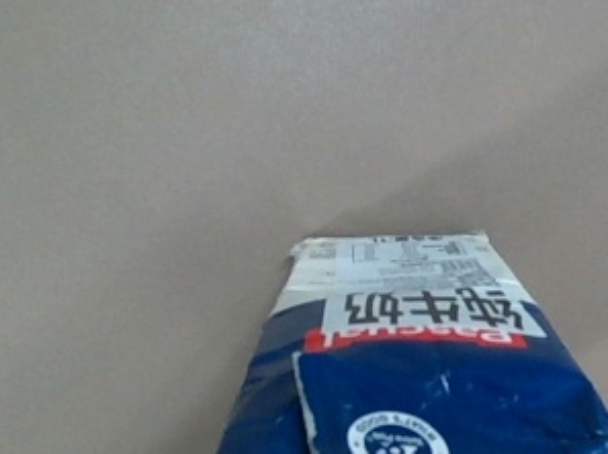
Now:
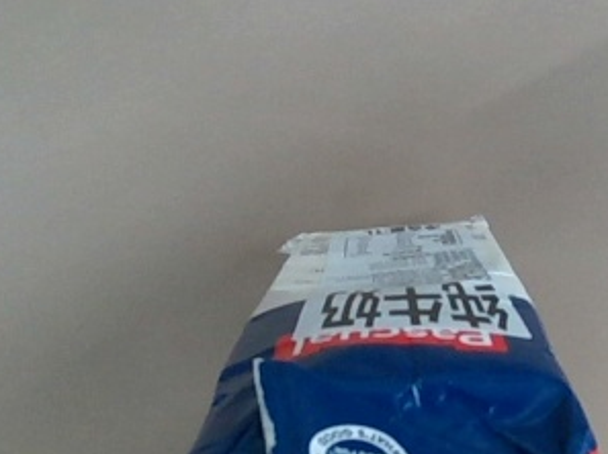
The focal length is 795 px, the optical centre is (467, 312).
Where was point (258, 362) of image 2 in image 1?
moved
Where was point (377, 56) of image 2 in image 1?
[301, 248]
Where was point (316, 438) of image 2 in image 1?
moved
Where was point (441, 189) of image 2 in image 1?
hidden
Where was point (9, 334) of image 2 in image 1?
out of view
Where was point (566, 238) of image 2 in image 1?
hidden
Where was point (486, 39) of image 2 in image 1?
[427, 209]
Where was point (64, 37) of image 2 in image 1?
out of view
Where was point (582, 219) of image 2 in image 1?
hidden
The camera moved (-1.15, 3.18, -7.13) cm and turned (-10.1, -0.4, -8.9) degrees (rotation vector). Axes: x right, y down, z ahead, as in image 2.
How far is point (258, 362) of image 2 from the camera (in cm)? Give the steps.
Match in image 1: it moved, so can't triangulate
Depth by eye: about 14.0 cm
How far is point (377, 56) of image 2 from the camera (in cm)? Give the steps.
Match in image 1: (301, 248)
Lens distortion: small
With the camera's turn undone = (301, 248) rotated by (10.1, 0.4, 8.9) degrees = (325, 78)
Shift in x = 325 - 377 = -52 px
Pixels from centre = 325 - 467 = -142 px
Depth = (focal length * move right - pixels from centre * move ahead) / shift = (795 * (-1.15) - (-142) * (-7.13)) / (-52) = (-914.25 - 1012.46) / (-52) = -1926.71 / (-52) = 37.1 cm
